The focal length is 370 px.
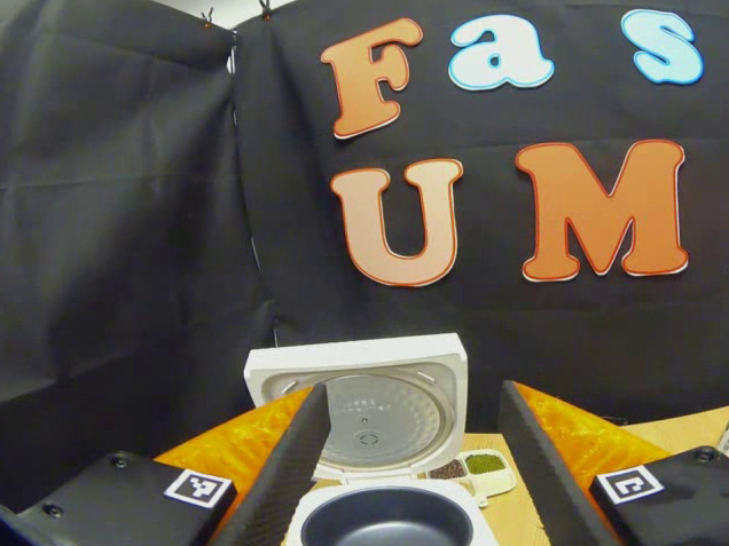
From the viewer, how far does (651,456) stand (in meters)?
0.070

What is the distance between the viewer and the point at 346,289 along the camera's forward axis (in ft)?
3.137

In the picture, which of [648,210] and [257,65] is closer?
[648,210]

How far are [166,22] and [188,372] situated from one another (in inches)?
42.97

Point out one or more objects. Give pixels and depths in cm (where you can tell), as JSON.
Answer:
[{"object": "small divided dish", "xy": [484, 468], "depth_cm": 58.0}, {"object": "dark inner pot", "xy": [386, 535]}]

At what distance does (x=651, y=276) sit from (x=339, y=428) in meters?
0.649

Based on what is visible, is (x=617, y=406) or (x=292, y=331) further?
(x=292, y=331)

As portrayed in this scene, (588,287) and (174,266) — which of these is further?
(174,266)

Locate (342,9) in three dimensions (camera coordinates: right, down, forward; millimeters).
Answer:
(-95, -849, 793)

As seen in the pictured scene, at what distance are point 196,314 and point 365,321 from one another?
0.430 m

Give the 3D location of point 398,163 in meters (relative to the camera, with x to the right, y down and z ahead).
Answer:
(0.074, -0.284, 0.797)

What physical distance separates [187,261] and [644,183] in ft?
3.360

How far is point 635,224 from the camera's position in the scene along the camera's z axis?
0.563 m

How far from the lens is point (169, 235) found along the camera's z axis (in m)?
0.769

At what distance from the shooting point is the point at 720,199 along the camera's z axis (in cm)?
44.7

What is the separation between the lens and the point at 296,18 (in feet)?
2.855

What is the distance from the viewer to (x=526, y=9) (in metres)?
0.569

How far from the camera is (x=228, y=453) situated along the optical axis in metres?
0.096
